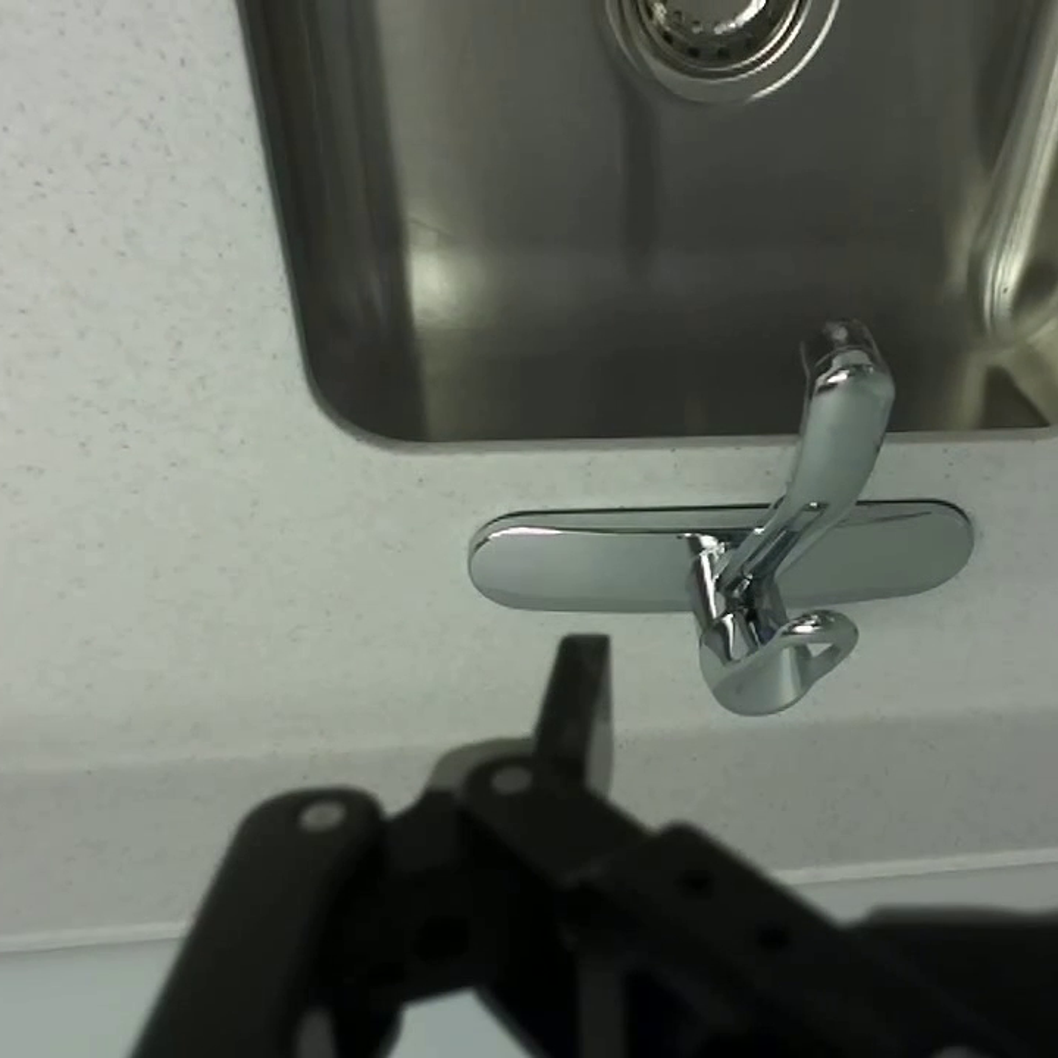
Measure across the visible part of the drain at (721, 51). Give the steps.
True span ≈ 9.7 cm
Endpoints: (623, 51), (814, 51)
Span in the image = 814 − 623 = 191 px
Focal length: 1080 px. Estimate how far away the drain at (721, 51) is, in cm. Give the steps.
Distance from the camera = focal length × true span / span in the image = 1080 × 9.7 / 191 = 54.8 cm
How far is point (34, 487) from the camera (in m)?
0.468
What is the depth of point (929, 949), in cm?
9.2
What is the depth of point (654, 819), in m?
0.591
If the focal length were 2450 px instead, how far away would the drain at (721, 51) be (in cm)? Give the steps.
Distance from the camera = focal length × true span / span in the image = 2450 × 9.7 / 191 = 124.4 cm
